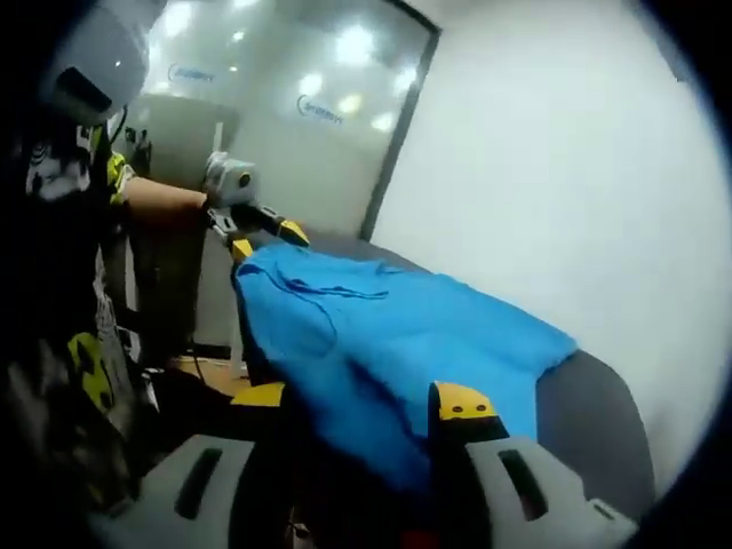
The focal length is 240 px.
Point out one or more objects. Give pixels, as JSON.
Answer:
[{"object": "glass wall", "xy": [286, 90]}]

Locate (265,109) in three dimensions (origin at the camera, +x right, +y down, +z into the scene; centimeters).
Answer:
(-42.2, -70.9, 80.9)

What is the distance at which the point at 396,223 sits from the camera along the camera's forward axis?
1.122 m

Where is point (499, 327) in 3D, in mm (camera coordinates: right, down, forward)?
(220, 88, 343)

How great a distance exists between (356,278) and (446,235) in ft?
2.073

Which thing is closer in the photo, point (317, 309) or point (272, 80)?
point (317, 309)

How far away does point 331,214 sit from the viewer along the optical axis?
117.2 centimetres

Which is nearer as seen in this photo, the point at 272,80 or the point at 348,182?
the point at 272,80

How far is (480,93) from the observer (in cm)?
74.9

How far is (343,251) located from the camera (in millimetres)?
639

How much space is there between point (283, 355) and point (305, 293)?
0.111 m

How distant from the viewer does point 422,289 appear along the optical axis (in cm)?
43.4

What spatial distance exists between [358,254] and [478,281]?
415 mm

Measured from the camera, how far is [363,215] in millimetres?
1266

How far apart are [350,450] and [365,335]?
12.1cm

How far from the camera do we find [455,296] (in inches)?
18.23

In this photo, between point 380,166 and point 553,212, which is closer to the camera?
point 553,212

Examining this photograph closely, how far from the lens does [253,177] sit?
326 mm
